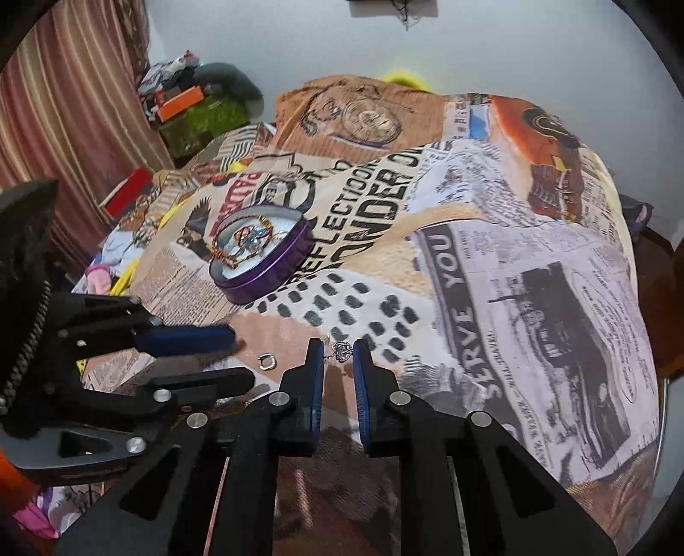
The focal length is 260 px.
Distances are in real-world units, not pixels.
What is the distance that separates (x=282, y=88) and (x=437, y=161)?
146.0 cm

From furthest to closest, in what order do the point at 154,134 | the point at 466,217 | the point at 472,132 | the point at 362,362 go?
the point at 154,134 > the point at 472,132 > the point at 466,217 > the point at 362,362

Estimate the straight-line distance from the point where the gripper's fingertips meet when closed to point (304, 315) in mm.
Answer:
42

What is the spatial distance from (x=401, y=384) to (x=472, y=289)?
0.278ft

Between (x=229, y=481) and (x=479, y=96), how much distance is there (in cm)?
83.1

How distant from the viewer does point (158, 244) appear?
333 millimetres

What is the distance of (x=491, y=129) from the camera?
1.458ft

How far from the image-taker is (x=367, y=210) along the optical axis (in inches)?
10.26

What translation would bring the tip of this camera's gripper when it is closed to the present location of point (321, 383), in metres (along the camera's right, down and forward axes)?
(-0.005, 0.001, -0.037)

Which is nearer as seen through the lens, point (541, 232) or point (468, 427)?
point (468, 427)

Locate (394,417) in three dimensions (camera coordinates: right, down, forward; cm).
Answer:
(1.9, 4.2, 7.4)

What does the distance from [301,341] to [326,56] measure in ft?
4.907

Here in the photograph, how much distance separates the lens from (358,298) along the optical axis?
16.4 centimetres

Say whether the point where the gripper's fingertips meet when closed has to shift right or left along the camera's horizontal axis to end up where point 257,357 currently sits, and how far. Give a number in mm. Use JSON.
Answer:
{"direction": "left", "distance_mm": 47}

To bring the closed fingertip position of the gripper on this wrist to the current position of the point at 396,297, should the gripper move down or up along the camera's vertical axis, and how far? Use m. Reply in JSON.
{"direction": "up", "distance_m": 0.028}

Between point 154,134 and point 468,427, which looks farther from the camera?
point 154,134

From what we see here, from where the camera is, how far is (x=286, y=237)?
0.713ft

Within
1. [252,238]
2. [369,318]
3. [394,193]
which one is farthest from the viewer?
[394,193]

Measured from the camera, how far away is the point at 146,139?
4.063ft

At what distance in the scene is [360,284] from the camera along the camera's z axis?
0.552 feet

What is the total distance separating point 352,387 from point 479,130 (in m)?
0.612

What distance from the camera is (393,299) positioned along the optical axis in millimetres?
160

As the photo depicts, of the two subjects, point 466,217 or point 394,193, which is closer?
point 466,217

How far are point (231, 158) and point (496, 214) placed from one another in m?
0.938

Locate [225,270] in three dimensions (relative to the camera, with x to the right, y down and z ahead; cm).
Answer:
(-9.7, -1.1, 22.5)

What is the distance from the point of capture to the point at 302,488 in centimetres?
9.4

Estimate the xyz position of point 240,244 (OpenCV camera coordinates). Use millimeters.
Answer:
(-88, -37, 240)
